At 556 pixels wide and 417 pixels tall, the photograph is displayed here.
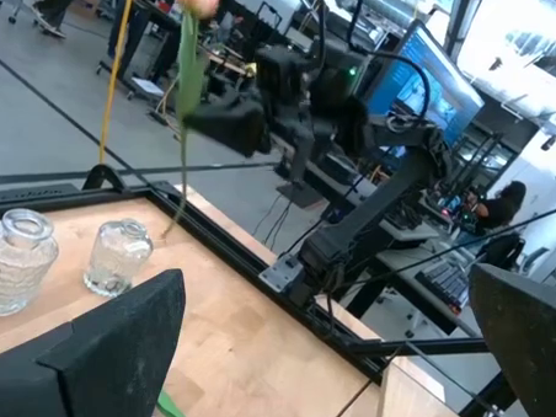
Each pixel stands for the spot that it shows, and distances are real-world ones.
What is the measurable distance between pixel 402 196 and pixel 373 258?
1.695 ft

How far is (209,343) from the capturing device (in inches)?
21.57

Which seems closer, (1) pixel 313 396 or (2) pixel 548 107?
(1) pixel 313 396

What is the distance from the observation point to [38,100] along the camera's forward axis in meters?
2.933

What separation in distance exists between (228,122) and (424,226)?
121.7cm

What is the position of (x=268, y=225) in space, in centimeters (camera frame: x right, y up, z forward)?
(-7.5, -14.3, 331.3)

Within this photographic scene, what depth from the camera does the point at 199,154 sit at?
12.591ft

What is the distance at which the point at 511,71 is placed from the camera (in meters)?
4.059

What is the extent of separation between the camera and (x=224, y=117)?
404mm

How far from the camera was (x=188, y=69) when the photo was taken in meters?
0.348

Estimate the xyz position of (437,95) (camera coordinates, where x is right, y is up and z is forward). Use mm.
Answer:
(559, 397, 1381)

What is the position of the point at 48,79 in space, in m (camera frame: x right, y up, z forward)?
(-1.930, 1.087, 3.370)

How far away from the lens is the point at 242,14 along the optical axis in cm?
466.6

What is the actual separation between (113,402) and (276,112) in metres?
0.384

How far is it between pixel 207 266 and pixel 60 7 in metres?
4.759

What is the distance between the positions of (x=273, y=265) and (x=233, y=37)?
447.2 centimetres

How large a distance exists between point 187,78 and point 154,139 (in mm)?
3420

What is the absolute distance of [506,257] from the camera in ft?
9.284

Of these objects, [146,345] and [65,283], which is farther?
[65,283]

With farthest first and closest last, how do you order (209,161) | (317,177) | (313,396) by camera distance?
1. (209,161)
2. (317,177)
3. (313,396)

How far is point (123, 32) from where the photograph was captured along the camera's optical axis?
115.8 centimetres

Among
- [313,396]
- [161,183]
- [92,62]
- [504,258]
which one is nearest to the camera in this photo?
[313,396]

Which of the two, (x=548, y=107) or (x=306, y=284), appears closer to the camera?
(x=306, y=284)
